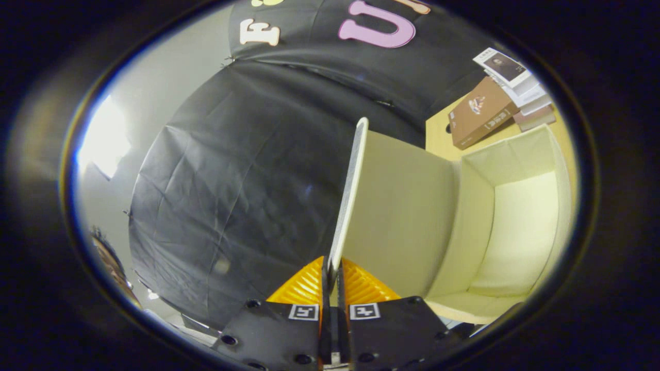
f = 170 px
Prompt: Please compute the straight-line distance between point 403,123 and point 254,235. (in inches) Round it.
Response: Roughly 35 in.

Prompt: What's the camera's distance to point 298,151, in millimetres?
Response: That's 630 mm.

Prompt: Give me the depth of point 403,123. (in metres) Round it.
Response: Looks like 0.73 m.

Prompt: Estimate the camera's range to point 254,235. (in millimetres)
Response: About 552 mm.

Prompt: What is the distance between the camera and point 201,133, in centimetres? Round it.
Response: Close to 57 cm.

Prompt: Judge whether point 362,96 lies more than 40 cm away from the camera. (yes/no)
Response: yes

